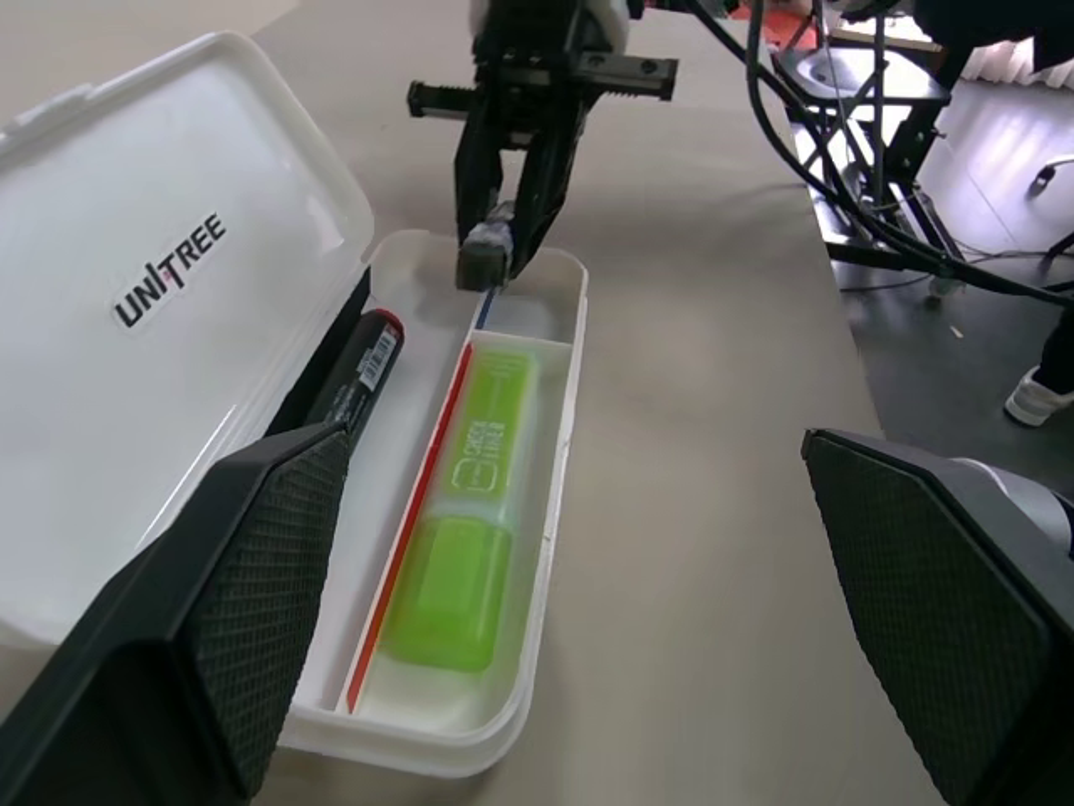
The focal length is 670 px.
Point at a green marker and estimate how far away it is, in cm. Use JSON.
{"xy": [442, 625], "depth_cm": 15.2}
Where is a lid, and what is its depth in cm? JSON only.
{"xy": [188, 227], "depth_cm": 19.4}
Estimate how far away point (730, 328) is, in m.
0.269
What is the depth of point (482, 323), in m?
0.250
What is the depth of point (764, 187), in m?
0.366
